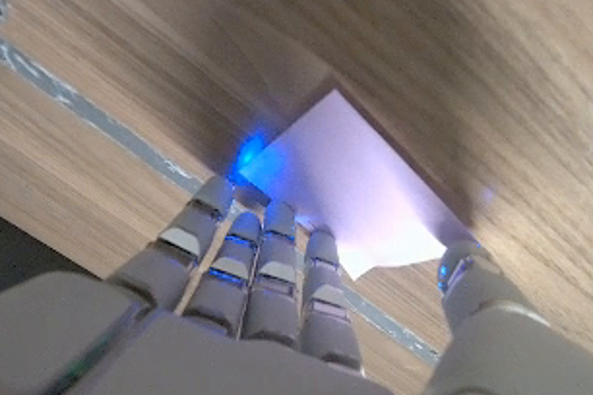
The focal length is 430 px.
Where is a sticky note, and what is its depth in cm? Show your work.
Location: (351, 190)
Edges: (287, 130), (419, 262)
Apparent size = √((419 − 287)² + (262 − 130)²) = 187 px
Actual size ≈ 7.1 cm
Distance = focal length × actual size / apparent size = 430 × 7.1 / 187 = 16.3 cm
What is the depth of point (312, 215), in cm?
17.3
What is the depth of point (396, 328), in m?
0.23
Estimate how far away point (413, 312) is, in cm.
20.7
